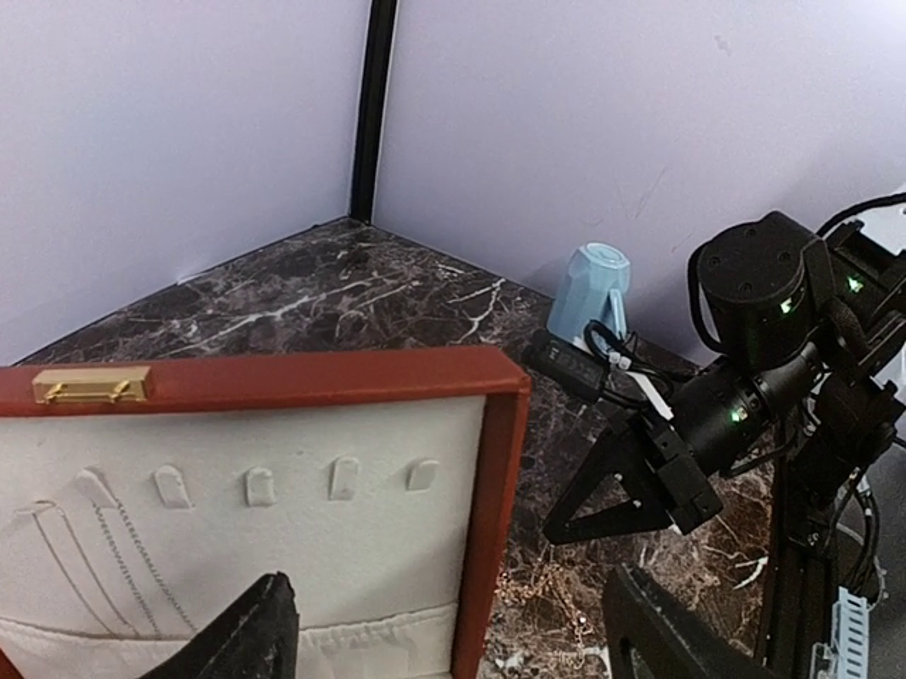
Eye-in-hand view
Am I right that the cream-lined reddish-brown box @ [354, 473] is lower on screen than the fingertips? No.
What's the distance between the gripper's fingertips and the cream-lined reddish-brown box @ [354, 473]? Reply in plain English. It's 0.058 metres.
